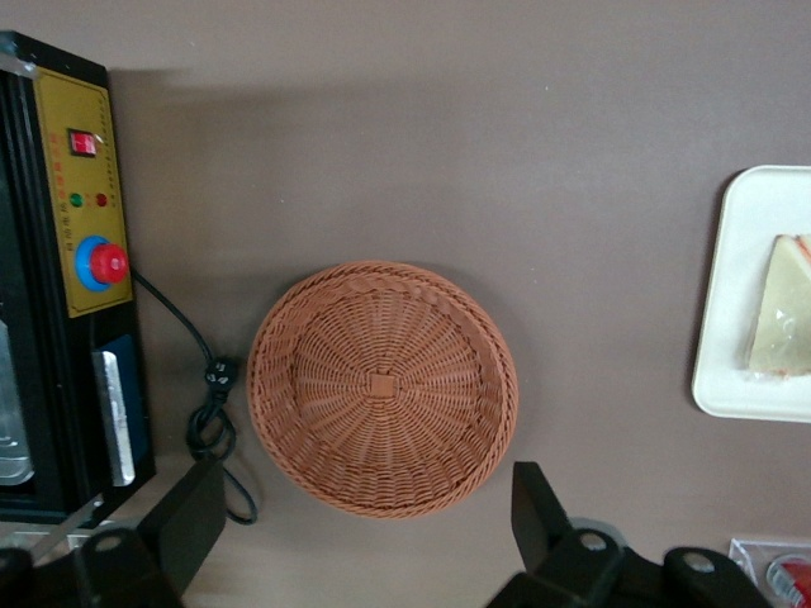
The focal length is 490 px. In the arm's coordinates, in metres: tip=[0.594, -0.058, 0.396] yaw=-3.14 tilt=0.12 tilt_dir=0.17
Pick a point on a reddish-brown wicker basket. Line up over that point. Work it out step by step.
Reddish-brown wicker basket: at (384, 386)
Spot straight below the gripper: (434, 298)
Offset right in the image ≈ -0.059 m
Offset up in the image ≈ -0.107 m
Image right, in the arm's axes = (cos(yaw), sin(yaw)) = (cos(-3.14), sin(-3.14)) = (-1.000, -0.002)
Image up, in the arm's axes = (-sin(yaw), cos(yaw)) = (0.002, -1.000)
Move = offset right × image right + offset up × image up = -0.059 × (-1.000, -0.002) + (-0.107) × (0.002, -1.000) = (0.059, 0.107) m
Target = tip + move = (0.594, -0.058) + (0.059, 0.107) = (0.653, 0.049) m
Distance to move = √(0.059² + 0.107²) = 0.122 m
Lined up before the move (within 0.02 m)? 0.122 ≥ 0.02, so no
